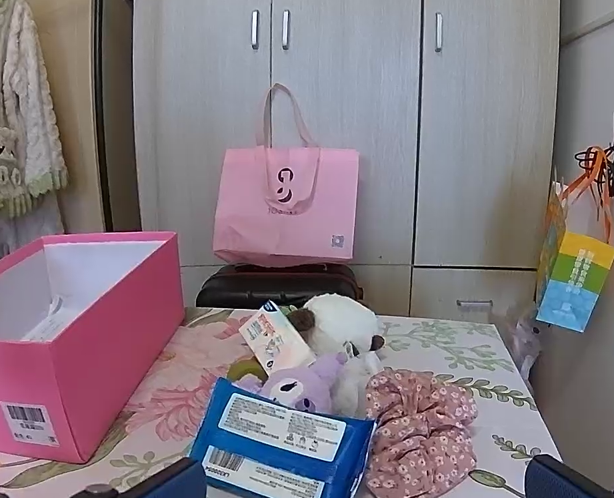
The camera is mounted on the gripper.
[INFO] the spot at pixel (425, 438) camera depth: 32.1 cm
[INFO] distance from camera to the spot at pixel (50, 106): 116.9 cm
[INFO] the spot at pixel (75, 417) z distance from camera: 32.7 cm
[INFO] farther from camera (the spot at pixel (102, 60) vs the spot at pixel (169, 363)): The spot at pixel (102, 60)
